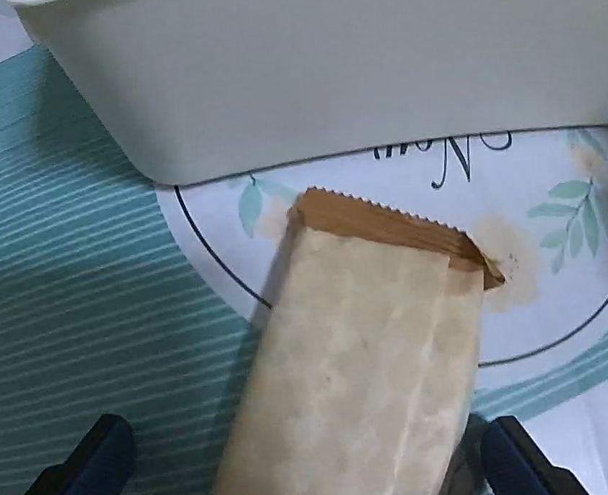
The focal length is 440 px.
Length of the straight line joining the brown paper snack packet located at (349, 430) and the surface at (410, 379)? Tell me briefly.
My estimate is 0.8 in.
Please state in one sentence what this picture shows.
The picture shows a beige packet with a serrated brown end positioned between two dark gripper fingers, in front of a white container on a patterned surface.
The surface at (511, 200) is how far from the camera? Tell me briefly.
It's 5.7 in away.
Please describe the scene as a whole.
A pale packet with a brown, zigzag-cut end lies on a teal and white surface decorated with leaves, pale flowers and a curved black line. A plain white container stands beyond it at the top of the view. The dark tips of two gripper fingers appear at the lower left and lower right.
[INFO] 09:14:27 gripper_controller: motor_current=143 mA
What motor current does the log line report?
The log line reports a motor current of 143 mA.
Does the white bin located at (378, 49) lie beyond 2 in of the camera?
Yep
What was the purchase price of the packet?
The photo cannot show its price.
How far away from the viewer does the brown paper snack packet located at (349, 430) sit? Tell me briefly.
Somewhere near 3.9 in.
